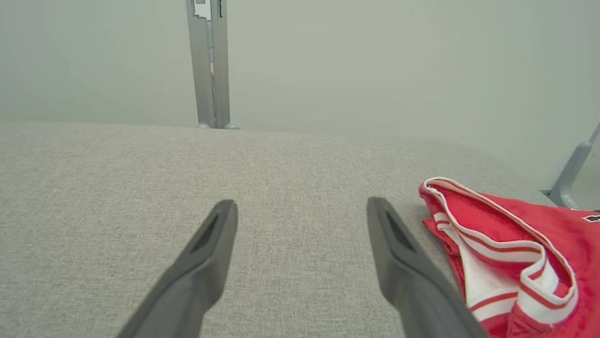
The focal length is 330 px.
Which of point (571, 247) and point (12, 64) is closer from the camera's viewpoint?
point (571, 247)

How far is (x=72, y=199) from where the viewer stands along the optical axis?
0.924ft

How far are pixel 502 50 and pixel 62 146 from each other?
0.862m

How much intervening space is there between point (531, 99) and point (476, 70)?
0.187 m

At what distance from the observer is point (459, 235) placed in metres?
0.261

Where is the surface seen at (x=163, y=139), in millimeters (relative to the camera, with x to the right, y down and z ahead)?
(-177, -38, 416)

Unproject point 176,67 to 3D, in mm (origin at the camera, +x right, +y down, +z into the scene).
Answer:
(-266, -218, 696)

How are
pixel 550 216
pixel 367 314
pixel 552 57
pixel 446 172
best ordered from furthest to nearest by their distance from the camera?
pixel 552 57 → pixel 446 172 → pixel 550 216 → pixel 367 314

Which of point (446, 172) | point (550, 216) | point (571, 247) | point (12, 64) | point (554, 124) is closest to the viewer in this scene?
point (571, 247)

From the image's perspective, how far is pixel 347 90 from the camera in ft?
2.496

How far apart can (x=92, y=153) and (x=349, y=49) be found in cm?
54.5

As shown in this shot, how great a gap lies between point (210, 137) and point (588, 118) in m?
0.992

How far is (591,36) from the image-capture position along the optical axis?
0.753 metres

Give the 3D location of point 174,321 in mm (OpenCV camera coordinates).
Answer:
(-27, 32, 67)

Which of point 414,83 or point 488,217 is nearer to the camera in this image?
point 488,217

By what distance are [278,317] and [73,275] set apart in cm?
14.6

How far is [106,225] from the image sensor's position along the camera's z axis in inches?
10.17

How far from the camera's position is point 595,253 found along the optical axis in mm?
244

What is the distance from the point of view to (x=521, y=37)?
0.739 meters

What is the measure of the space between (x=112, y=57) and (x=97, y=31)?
0.055 metres

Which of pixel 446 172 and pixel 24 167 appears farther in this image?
pixel 446 172

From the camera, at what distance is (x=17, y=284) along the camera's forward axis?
0.672ft

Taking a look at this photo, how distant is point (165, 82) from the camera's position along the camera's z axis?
71.0cm
